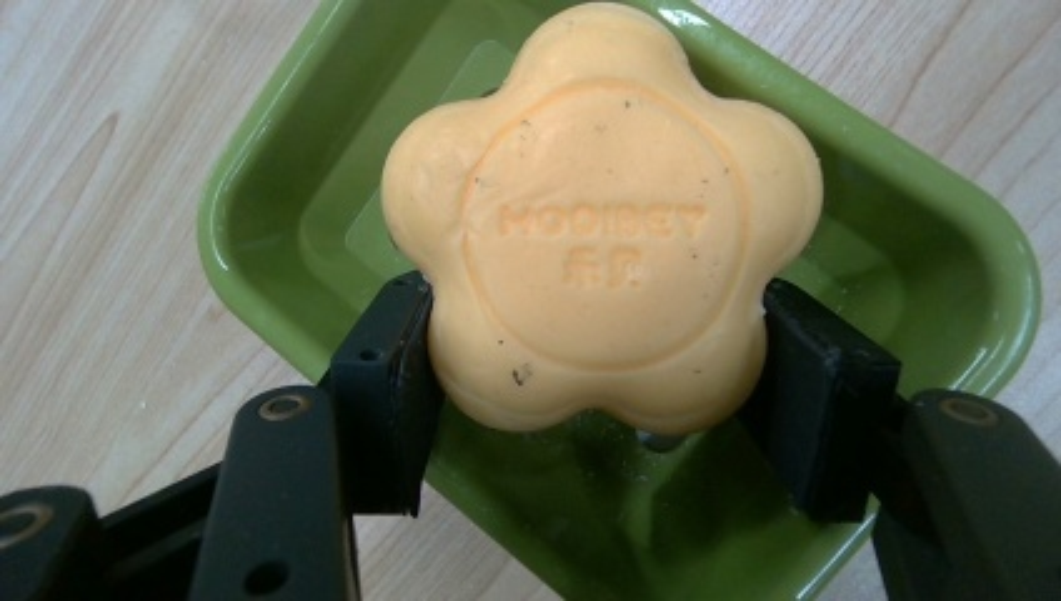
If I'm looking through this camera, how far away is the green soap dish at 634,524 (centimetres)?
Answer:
10.6 centimetres.
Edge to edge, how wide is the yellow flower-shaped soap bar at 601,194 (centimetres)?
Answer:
5.3 centimetres.
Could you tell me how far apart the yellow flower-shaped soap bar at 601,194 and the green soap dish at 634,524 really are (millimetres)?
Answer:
72 millimetres.
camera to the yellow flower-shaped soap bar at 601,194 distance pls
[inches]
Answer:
2.5 inches.
